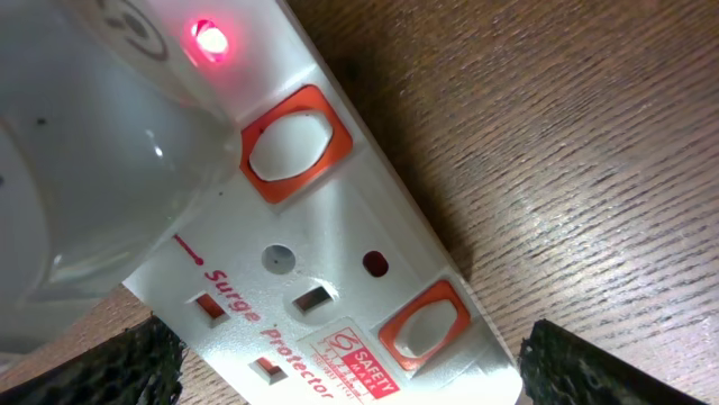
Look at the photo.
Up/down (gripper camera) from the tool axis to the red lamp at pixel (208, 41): up
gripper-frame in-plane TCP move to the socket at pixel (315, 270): left by 9 millimetres, up by 24 millimetres
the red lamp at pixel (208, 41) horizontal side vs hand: left
